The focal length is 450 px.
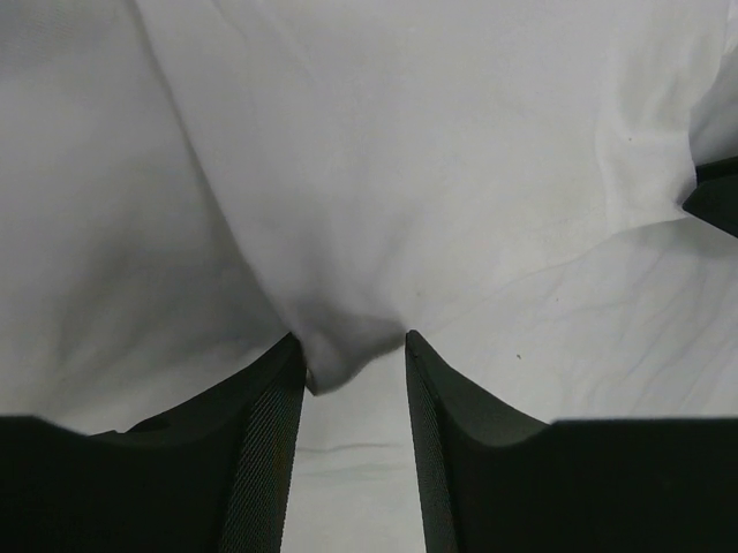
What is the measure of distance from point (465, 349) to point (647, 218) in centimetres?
10.4

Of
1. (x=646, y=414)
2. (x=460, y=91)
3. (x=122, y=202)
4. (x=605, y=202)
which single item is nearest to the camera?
(x=122, y=202)

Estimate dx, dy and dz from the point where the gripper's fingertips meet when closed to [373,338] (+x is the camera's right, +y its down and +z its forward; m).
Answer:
(0.007, 0.001, 0.014)

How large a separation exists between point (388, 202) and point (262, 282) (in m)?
0.046

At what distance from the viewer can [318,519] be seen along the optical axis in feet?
0.664

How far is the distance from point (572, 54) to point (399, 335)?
0.113 metres

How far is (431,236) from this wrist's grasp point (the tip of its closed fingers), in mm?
44

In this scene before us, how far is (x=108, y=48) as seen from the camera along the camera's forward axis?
0.322 ft

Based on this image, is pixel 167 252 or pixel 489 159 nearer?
pixel 167 252

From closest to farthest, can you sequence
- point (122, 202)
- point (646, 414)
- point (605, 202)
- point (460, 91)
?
point (122, 202) < point (460, 91) < point (605, 202) < point (646, 414)

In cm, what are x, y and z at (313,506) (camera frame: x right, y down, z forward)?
(-2.6, 9.8, 19.7)

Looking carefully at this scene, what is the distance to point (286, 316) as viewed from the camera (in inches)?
5.63

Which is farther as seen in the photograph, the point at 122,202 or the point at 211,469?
the point at 122,202

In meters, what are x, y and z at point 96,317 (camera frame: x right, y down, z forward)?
(-0.077, 0.010, 0.124)

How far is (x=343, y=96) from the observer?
0.125 metres

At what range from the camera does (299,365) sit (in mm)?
129

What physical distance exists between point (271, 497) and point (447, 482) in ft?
0.160

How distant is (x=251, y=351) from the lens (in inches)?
5.94

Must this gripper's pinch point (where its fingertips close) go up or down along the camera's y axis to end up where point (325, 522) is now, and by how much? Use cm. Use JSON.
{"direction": "down", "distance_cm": 9.2}

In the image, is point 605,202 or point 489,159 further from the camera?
point 605,202

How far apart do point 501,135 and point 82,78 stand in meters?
0.121

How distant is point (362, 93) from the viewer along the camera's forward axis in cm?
12.7

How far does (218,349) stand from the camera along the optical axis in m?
0.145

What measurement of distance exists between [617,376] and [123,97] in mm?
278

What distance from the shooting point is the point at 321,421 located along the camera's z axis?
0.584 ft

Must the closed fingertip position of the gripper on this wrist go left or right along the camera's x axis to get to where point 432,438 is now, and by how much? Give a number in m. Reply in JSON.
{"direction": "right", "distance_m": 0.017}

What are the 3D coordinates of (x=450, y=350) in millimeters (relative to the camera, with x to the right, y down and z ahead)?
(33, 29, 192)
